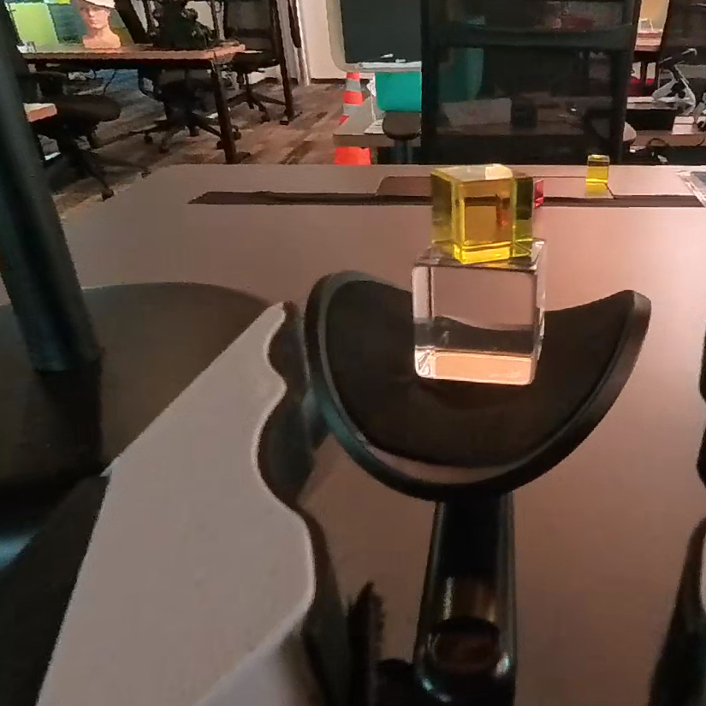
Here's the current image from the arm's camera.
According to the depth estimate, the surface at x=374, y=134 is 192.0 cm from the camera.
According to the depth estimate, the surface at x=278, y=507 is 8.8 cm from the camera.
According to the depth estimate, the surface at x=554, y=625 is 22.5 cm from the camera.
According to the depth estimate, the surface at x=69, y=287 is 35.8 cm from the camera.
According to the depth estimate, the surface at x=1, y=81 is 31.8 cm from the camera.
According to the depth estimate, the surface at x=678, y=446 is 30.4 cm from the camera.
